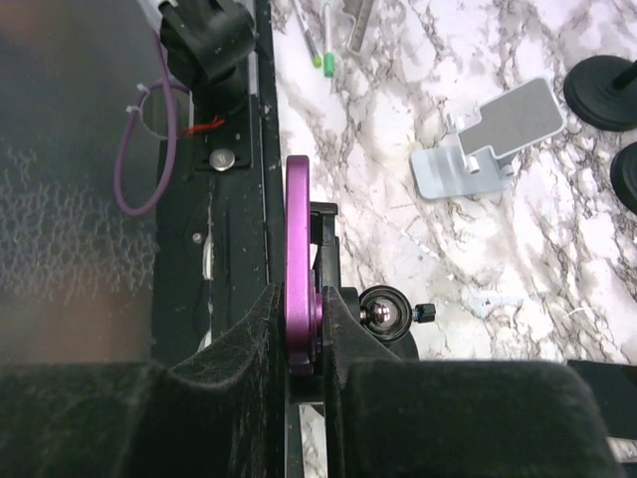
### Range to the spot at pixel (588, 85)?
Around 49.3 centimetres.

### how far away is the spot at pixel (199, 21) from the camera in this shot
Around 36.0 centimetres.

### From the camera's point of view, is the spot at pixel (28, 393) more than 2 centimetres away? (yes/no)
Yes.

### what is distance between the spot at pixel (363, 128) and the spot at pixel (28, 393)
Around 49.0 centimetres.

